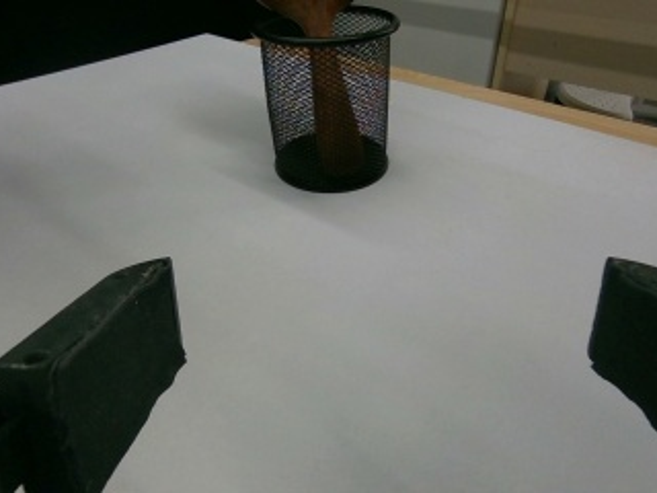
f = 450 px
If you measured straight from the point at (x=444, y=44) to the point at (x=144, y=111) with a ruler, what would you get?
129.0 cm

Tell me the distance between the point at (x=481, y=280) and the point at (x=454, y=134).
17.9 cm

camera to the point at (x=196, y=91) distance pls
46.3 cm

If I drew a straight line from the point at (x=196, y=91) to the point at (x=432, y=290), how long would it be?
35.3 cm

